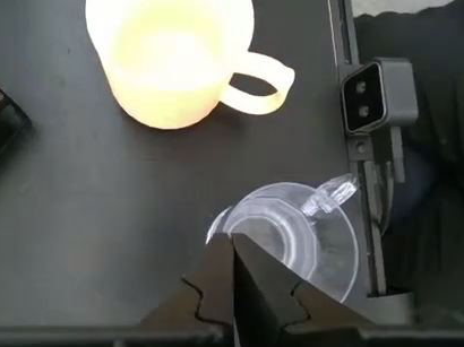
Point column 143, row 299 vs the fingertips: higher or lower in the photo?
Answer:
Lower
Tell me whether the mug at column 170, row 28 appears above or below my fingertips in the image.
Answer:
Above
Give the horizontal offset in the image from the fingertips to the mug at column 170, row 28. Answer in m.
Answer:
Left by 0.028 m
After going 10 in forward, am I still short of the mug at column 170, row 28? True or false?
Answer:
False
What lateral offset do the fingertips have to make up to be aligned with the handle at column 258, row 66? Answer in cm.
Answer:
Right by 2.3 cm
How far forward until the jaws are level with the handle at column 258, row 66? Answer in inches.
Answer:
~4.5 in
